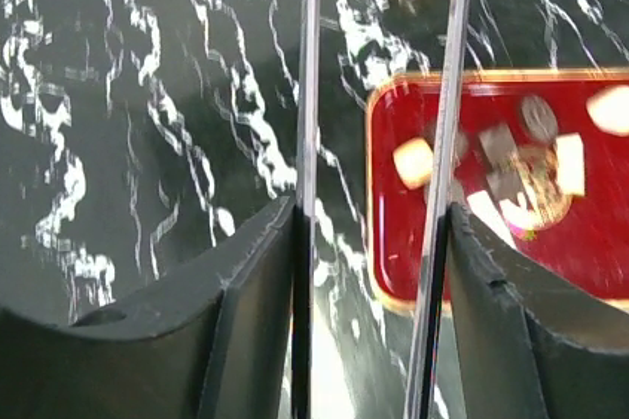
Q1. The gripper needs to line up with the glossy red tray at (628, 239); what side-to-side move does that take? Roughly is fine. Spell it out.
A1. eighteen centimetres right

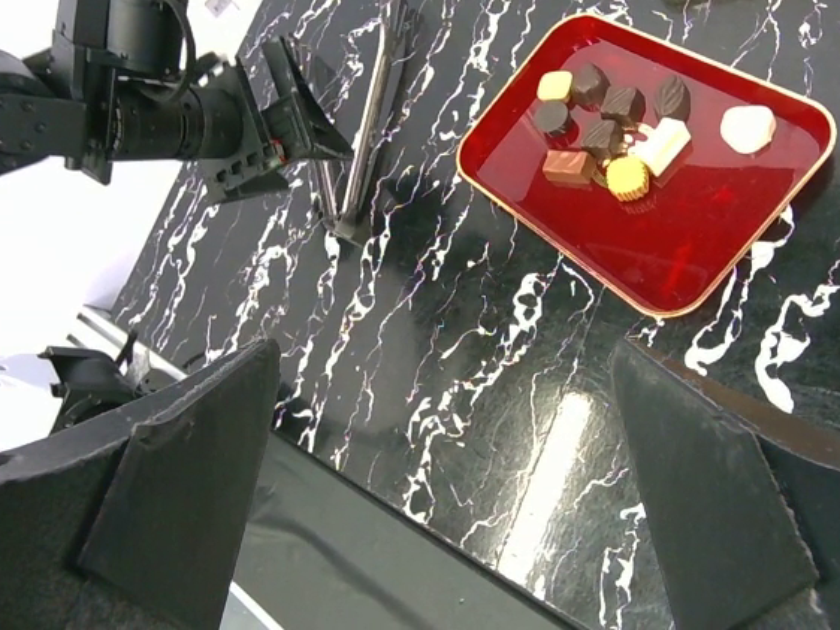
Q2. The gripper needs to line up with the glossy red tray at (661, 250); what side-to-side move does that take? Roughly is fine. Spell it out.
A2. fifteen centimetres right

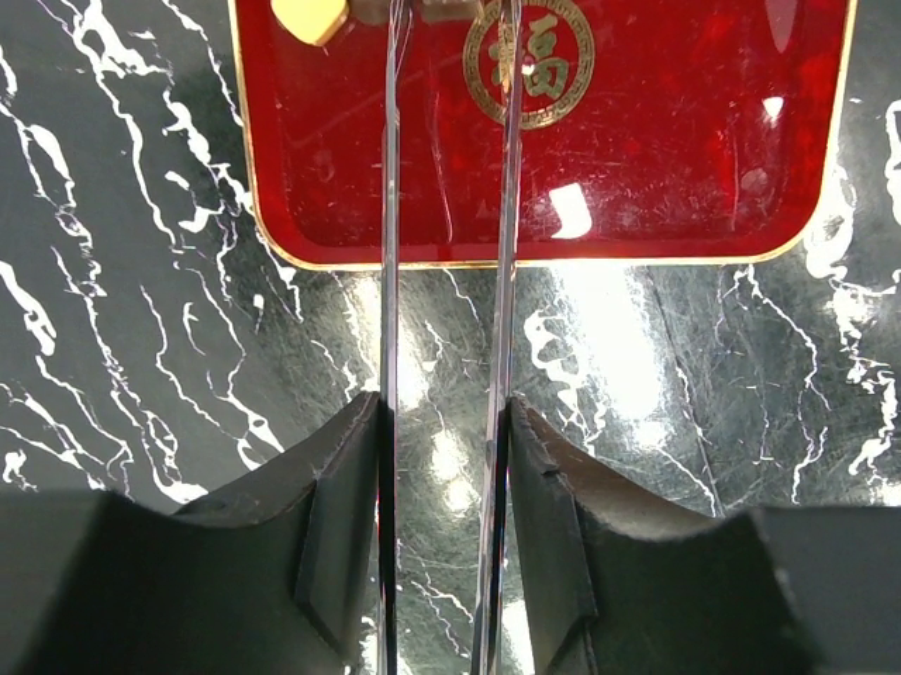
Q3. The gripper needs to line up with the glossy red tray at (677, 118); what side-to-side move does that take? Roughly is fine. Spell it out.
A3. ten centimetres right

